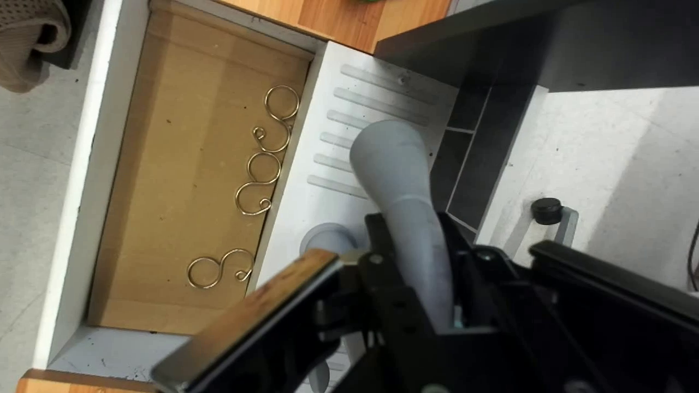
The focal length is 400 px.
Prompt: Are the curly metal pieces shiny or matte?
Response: They are shiny.

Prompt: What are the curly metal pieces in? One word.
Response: drawer

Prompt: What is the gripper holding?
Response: nothing that can be seen

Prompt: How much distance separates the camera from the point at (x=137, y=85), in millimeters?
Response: 374 millimetres

